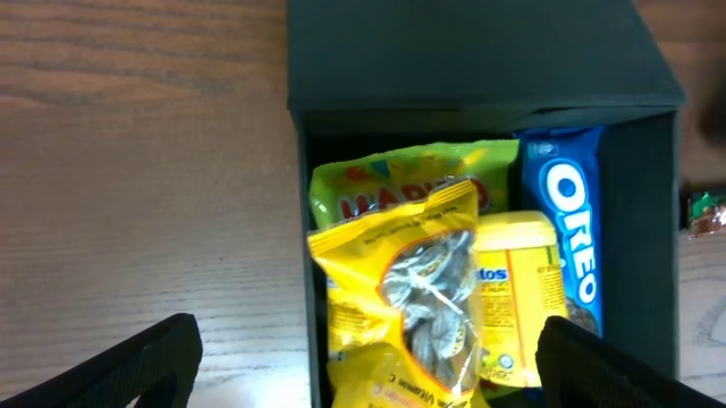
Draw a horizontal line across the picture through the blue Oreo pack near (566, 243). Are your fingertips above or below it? The fingertips appear below the blue Oreo pack near (566, 243) in the picture.
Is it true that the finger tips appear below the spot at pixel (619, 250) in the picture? Yes.
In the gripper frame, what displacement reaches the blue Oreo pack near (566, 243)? Move the gripper 0.114 meters to the right, 0.038 meters down and 0.106 meters forward.
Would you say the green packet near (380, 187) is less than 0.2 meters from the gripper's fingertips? Yes
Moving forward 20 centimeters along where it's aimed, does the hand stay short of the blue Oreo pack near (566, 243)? No
